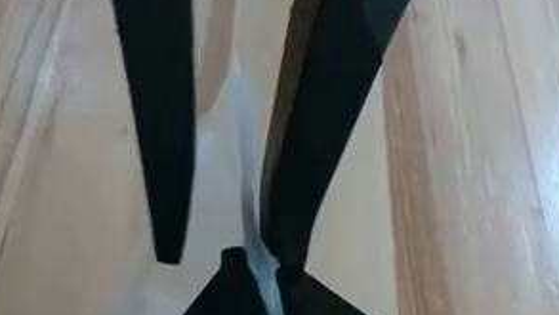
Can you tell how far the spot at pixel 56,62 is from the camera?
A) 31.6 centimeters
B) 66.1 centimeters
A
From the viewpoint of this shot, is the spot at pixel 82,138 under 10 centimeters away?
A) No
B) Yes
A
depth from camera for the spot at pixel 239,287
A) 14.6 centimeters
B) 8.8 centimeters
B
